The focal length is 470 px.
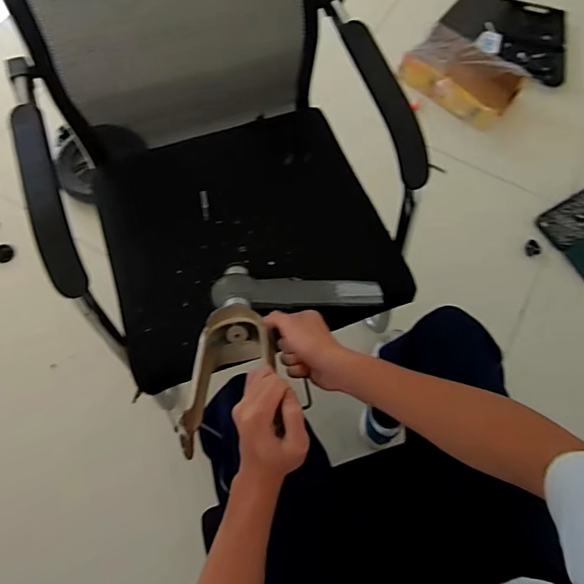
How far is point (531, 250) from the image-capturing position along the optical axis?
130.5 cm

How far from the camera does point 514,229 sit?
51.49 inches

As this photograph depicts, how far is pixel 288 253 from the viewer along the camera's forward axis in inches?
31.62

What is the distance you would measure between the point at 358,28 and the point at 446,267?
79.8 cm

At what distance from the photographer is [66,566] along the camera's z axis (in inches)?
41.80

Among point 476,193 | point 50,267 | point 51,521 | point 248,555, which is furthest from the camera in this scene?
point 476,193

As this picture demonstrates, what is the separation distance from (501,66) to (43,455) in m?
1.693

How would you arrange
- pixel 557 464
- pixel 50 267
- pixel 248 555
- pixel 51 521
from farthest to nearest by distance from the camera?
pixel 51 521 > pixel 50 267 > pixel 248 555 > pixel 557 464

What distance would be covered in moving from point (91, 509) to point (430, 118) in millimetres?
1473

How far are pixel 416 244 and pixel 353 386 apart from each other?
36.55 inches

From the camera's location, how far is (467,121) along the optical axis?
4.671 ft

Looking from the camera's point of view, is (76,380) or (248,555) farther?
(76,380)

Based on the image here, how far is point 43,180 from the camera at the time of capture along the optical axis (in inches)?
23.50

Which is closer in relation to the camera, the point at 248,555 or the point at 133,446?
the point at 248,555

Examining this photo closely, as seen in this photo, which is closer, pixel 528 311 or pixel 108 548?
pixel 108 548

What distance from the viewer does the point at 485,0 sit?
5.254 ft

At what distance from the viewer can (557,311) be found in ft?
4.349

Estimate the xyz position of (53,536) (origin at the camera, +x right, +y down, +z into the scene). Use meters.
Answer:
(-0.550, 0.564, 1.078)

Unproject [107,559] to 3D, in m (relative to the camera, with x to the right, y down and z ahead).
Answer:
(-0.428, 0.621, 1.087)

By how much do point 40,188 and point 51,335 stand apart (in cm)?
70.1

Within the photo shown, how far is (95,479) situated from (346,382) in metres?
0.901

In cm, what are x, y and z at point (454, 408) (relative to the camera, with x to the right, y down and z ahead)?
(16.2, 11.6, 46.7)

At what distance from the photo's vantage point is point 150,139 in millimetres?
1383
